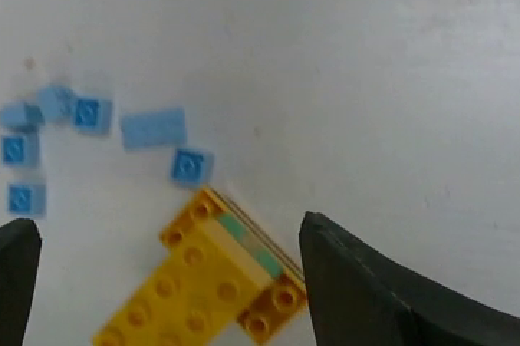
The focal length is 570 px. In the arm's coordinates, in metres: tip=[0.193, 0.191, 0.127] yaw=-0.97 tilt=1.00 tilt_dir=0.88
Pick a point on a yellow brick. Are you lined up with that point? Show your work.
Yellow brick: pixel (209, 279)
Spot straight below the gripper: (271, 213)
Gap right in the image ≈ -0.007 m
Gap up in the image ≈ -0.021 m
Image right, in the arm's axes = (cos(yaw), sin(yaw)) = (cos(-0.97), sin(-0.97)) = (0.565, -0.825)
Image up, in the arm's axes = (-sin(yaw), cos(yaw)) = (0.825, 0.565)
Move = gap right * image right + gap up * image up = -0.007 * (0.565, -0.825) + (-0.021) * (0.825, 0.565) = (-0.021, -0.006) m
New position = tip + move = (0.193, 0.191) + (-0.021, -0.006) = (0.172, 0.185) m
Distance to move = sqrt((-0.021)^2 + (-0.006)^2) = 0.022 m
Lined up (within 0.02 m)? 0.022 >= 0.02, so no
